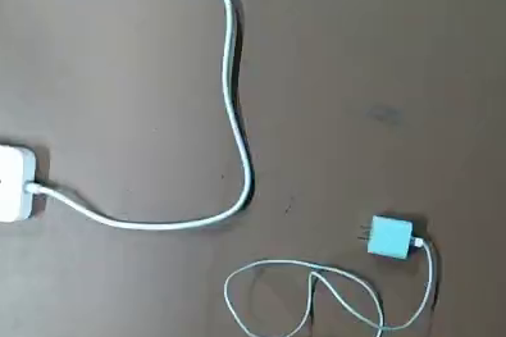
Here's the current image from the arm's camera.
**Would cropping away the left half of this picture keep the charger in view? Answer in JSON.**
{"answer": "yes"}

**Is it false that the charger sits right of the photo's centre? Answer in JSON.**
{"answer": "no"}

